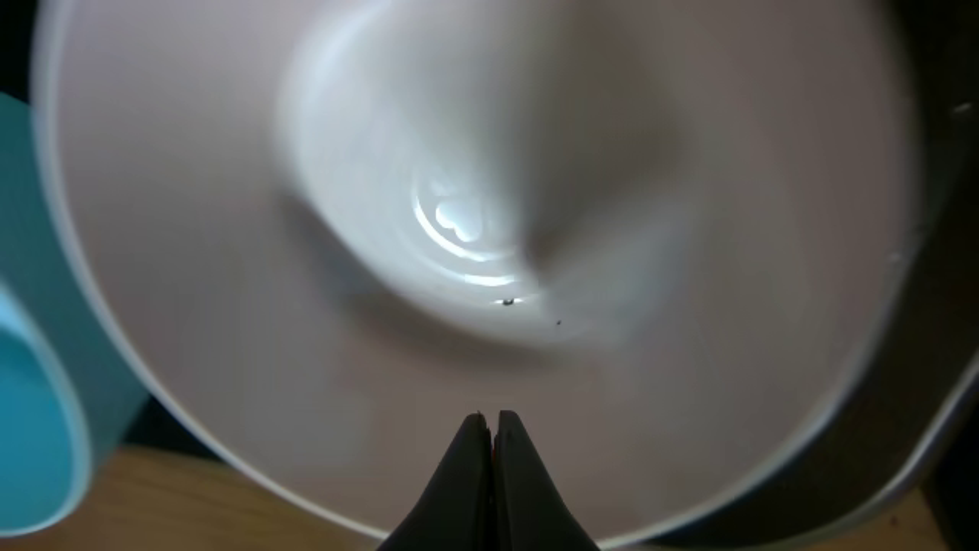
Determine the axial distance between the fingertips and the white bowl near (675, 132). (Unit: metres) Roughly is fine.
about 0.03 m
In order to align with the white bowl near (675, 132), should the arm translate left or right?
right
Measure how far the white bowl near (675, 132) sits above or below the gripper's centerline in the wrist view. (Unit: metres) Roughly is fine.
up 0.06 m
